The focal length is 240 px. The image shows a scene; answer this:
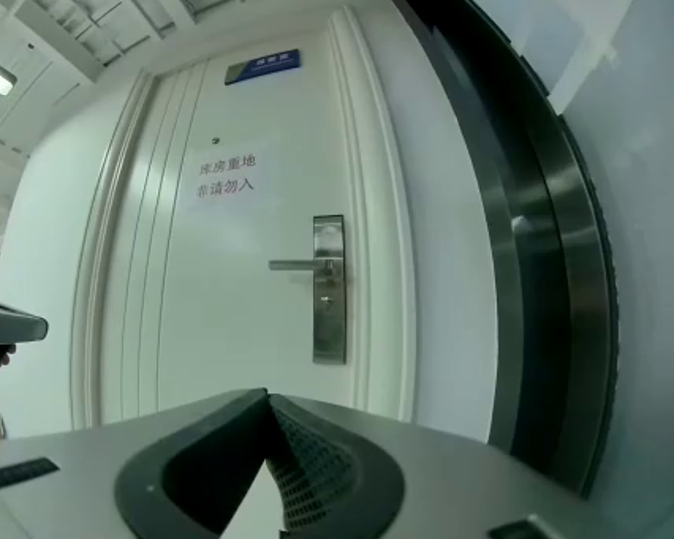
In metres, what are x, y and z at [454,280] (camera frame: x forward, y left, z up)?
(0.507, -0.252, -0.023)

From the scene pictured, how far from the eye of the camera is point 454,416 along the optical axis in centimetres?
44.8

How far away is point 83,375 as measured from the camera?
0.448 metres

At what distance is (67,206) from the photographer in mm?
579

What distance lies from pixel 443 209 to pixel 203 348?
662mm

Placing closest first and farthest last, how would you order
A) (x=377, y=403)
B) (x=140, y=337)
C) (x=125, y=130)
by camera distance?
(x=377, y=403) < (x=140, y=337) < (x=125, y=130)

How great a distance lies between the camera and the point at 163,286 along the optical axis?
544 mm

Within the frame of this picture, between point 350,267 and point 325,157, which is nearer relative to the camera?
point 350,267

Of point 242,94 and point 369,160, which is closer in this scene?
point 369,160

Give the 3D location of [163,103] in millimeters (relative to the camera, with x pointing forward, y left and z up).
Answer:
(704, 679, 719)

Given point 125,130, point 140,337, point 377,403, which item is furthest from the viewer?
point 125,130

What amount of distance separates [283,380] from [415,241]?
0.419 metres

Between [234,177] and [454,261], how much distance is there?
23.50 inches

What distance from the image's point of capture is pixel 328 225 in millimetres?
566

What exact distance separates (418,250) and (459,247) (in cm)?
9.6

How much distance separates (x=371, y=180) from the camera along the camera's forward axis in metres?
0.546

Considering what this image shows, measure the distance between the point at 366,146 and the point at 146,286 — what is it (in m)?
0.718

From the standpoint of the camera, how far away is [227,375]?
1.626ft

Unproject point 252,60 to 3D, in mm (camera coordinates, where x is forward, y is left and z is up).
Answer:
(719, 281, 828)

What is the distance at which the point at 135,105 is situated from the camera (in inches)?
26.69

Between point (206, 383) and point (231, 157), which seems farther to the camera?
point (231, 157)

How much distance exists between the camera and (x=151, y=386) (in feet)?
1.587

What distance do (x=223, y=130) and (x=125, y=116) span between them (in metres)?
0.551
